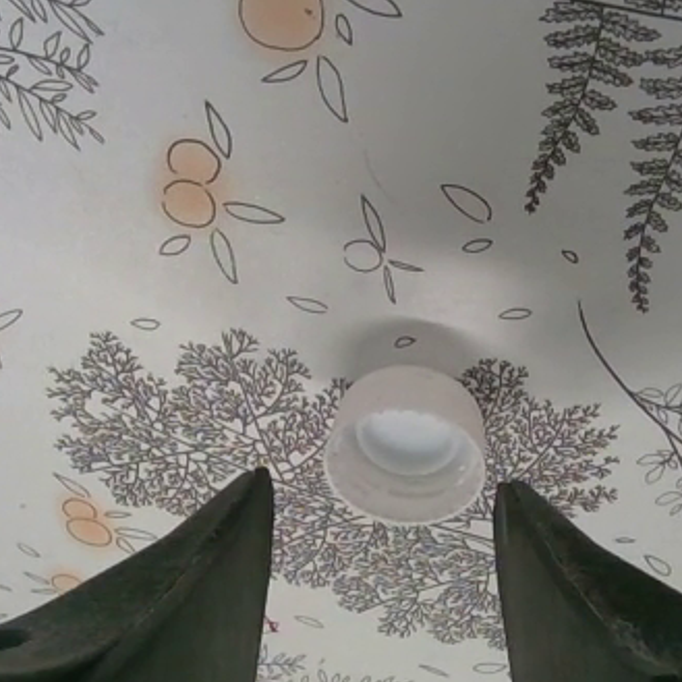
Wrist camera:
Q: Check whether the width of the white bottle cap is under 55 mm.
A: Yes
